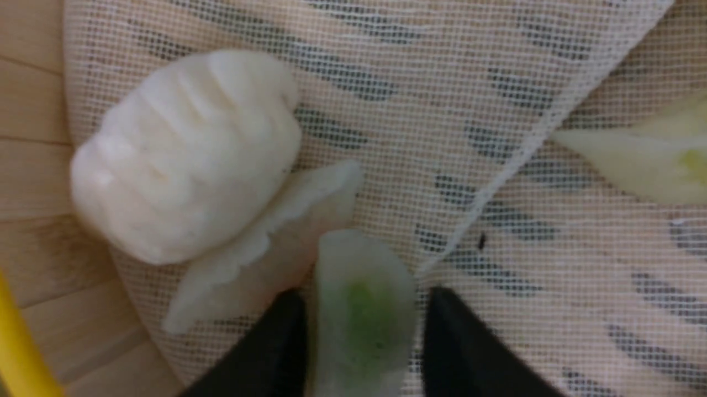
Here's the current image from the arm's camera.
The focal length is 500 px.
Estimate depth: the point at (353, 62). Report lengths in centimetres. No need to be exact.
Around 12 centimetres.
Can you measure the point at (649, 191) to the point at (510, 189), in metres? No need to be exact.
Around 0.03 metres.
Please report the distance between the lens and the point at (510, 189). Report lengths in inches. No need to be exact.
Around 5 inches.
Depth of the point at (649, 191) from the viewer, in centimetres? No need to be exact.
Around 12 centimetres.
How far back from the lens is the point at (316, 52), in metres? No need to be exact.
Around 0.12 metres.
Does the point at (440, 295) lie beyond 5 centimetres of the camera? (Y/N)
Y.
